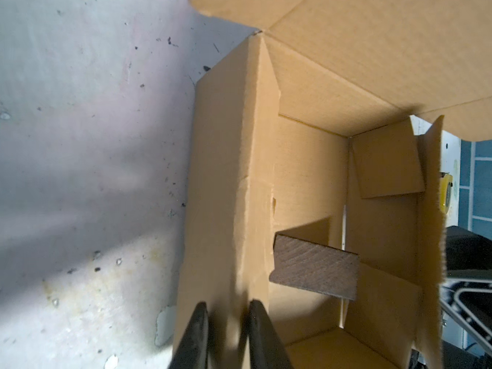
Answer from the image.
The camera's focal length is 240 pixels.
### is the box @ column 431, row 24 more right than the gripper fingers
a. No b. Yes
b. Yes

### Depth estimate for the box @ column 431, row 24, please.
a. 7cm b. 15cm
a. 7cm

